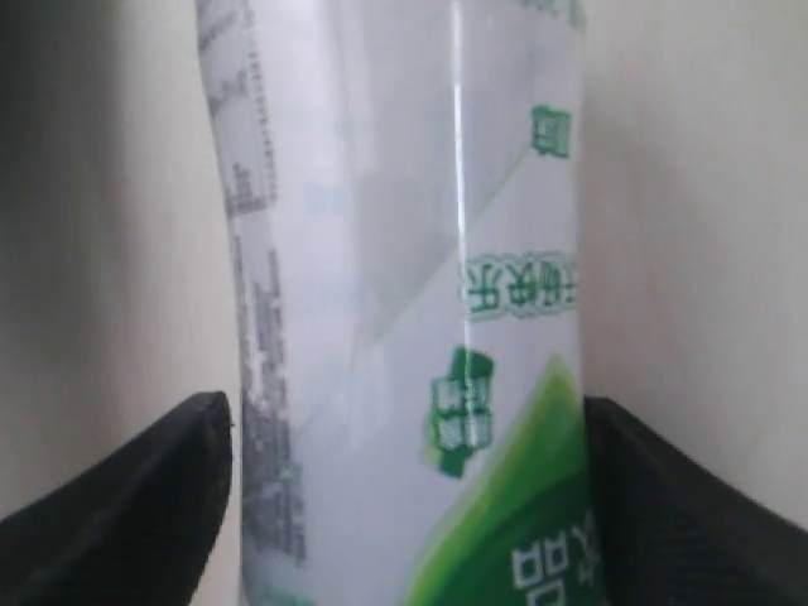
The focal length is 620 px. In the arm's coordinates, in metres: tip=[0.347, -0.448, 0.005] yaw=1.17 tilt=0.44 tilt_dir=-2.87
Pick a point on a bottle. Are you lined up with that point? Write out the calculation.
Bottle: pixel (404, 317)
Spot straight below the gripper: (410, 440)
Error right in the image: about 0.010 m
Error up in the image: about 0.027 m
Image right, in the arm's axes = (cos(yaw), sin(yaw)) = (cos(1.17), sin(1.17)) = (0.390, 0.921)
Image up, in the arm's axes = (-sin(yaw), cos(yaw)) = (-0.921, 0.390)
Move = error right * image right + error up * image up = 0.010 * (0.390, 0.921) + 0.027 * (-0.921, 0.390) = (-0.021, 0.020) m
New position = tip + move = (0.347, -0.448) + (-0.021, 0.020) = (0.326, -0.428) m
Distance to move = sqrt((-0.021)^2 + 0.020^2) = 0.029 m
Lined up (within 0.02 m)? 0.029 >= 0.02, so no
